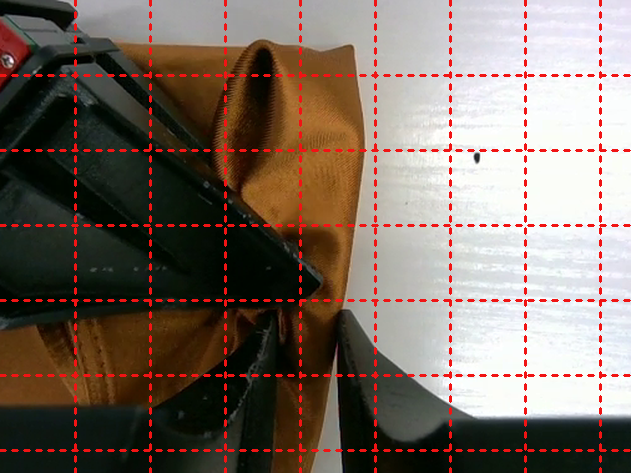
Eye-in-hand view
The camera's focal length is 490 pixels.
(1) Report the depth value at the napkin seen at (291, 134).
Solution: Roughly 5.5 inches
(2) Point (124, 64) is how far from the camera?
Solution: Roughly 5.3 inches
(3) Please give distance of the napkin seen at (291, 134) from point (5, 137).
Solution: Roughly 2.8 inches
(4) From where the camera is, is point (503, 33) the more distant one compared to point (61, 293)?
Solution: Yes
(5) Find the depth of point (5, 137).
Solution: Roughly 3.7 inches
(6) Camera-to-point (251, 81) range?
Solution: Roughly 5.5 inches
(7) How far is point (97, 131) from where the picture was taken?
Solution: Roughly 4.0 inches
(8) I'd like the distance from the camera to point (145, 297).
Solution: Roughly 4.7 inches
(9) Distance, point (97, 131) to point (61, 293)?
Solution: Roughly 1.6 inches
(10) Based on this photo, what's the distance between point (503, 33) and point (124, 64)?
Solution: Roughly 4.2 inches
